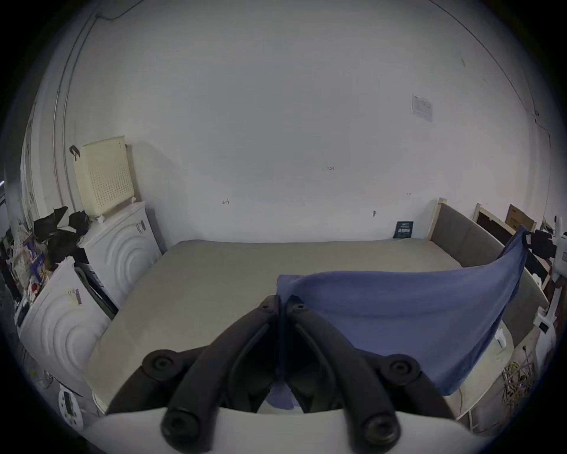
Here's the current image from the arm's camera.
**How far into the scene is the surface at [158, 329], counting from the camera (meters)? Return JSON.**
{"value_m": 0.47}

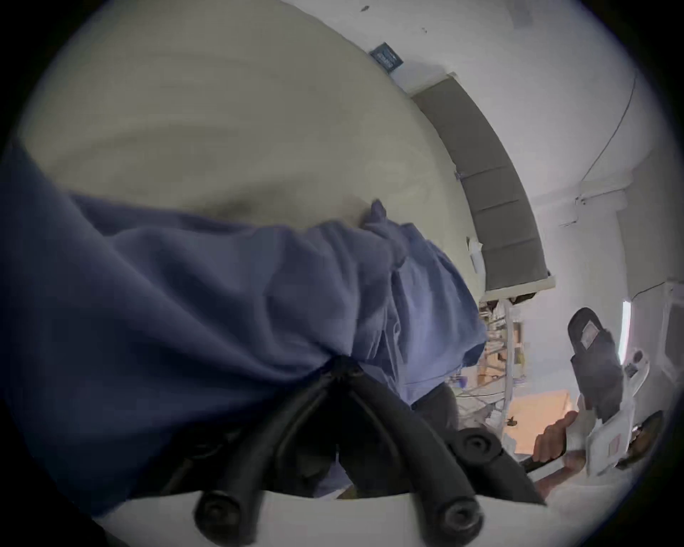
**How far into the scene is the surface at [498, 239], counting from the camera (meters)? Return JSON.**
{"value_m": 0.64}

